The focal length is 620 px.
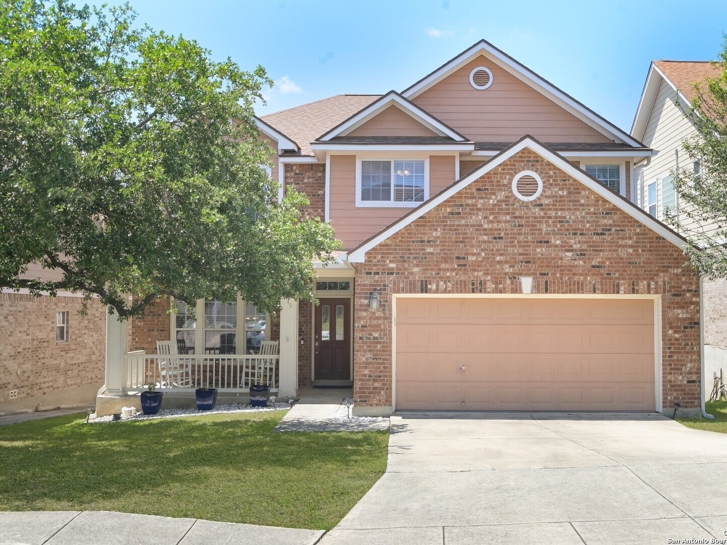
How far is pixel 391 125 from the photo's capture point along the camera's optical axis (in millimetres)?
15644

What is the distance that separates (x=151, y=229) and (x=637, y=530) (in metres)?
7.62

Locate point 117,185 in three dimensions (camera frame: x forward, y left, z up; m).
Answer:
(9.33, 3.67, 1.30)

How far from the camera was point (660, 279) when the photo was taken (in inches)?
471

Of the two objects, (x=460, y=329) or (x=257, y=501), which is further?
(x=460, y=329)

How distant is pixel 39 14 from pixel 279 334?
843 cm

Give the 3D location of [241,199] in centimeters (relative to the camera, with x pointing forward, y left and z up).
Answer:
(1102, 215, 129)

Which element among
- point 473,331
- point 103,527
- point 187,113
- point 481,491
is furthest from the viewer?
point 473,331

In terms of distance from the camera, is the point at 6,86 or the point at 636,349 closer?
the point at 6,86

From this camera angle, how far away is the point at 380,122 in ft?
51.4

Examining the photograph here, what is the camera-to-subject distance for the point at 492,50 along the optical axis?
1660cm

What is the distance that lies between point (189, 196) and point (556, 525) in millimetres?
6890

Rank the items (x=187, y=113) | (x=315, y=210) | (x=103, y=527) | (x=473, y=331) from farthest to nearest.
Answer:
1. (x=315, y=210)
2. (x=473, y=331)
3. (x=187, y=113)
4. (x=103, y=527)

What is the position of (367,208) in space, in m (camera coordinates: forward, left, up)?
(15.31, -0.09, 1.57)

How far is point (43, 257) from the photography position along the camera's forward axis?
10789mm

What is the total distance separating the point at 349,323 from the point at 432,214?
17.7ft

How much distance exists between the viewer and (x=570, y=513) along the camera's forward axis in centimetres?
624

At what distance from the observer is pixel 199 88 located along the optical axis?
10512 mm

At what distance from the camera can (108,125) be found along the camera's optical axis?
9.54 meters

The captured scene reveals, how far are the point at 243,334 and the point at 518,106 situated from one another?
9.42m

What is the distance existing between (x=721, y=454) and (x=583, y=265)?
14.7 ft

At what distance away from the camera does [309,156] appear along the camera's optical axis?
1573 centimetres

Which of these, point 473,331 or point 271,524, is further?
point 473,331
